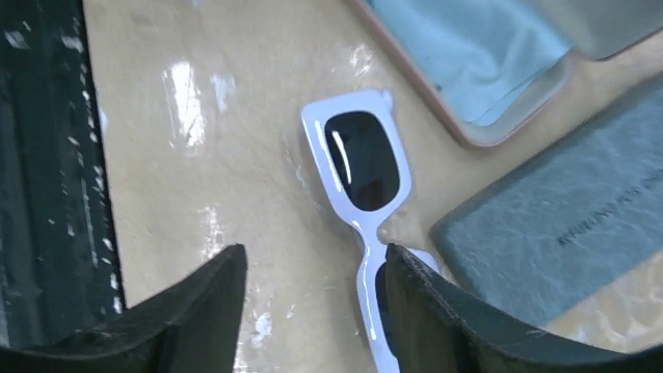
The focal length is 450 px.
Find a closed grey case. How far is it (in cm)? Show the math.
Location: (597, 205)
Endpoints: (569, 135), (648, 257)
Apparent size = √((648 − 569)² + (257 − 135)²) = 145 px
Real size ≈ 6.8 cm
Depth = focal length × real size ÷ apparent size = 450 × 6.8 ÷ 145 = 21.1 cm
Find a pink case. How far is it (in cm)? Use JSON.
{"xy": [440, 113], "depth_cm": 24.4}
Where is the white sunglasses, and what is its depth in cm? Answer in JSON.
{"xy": [367, 164], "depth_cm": 21.9}
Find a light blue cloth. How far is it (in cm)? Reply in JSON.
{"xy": [451, 28], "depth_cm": 23.6}
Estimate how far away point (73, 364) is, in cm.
4.6
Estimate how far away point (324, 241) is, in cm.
24.5
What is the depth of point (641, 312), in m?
0.244
